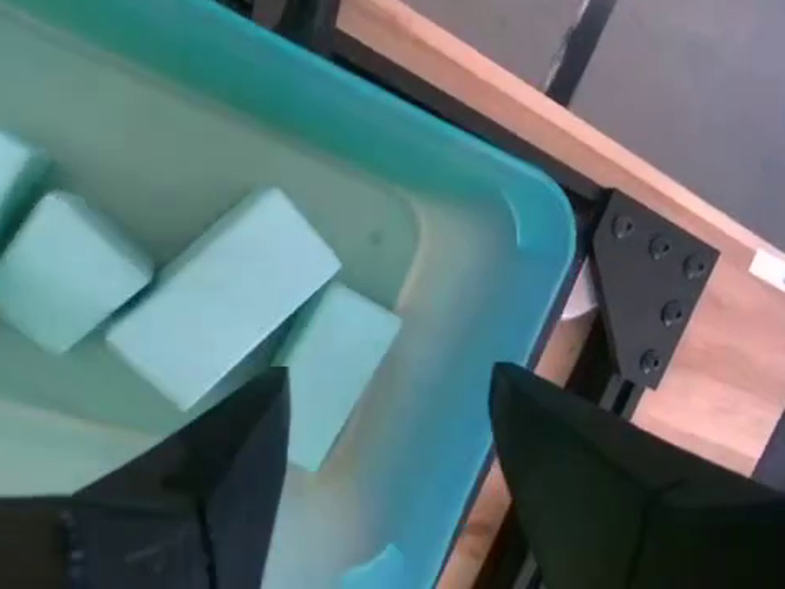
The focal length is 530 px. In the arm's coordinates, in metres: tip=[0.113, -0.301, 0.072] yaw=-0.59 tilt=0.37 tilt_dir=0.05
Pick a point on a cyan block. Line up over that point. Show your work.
Cyan block: at (342, 334)
Going straight down, the gripper lands at: (318, 333)
Gap right in the picture ≈ 0.008 m
Gap up in the picture ≈ -0.001 m
Picture right, in the arm's axes = (cos(yaw), sin(yaw)) = (cos(-0.59), sin(-0.59)) = (0.831, -0.556)
Picture up, in the arm's axes = (-sin(yaw), cos(yaw)) = (0.556, 0.831)
Move = gap right × picture right + gap up × picture up = 0.008 × (0.831, -0.556) + (-0.001) × (0.556, 0.831) = (0.006, -0.005) m
New position = tip + move = (0.113, -0.301) + (0.006, -0.005) = (0.119, -0.306) m
Distance to move = √(0.006² + (-0.005)²) = 0.008 m
Lined up before the move (within 0.02 m)? 0.008 < 0.02, so yes
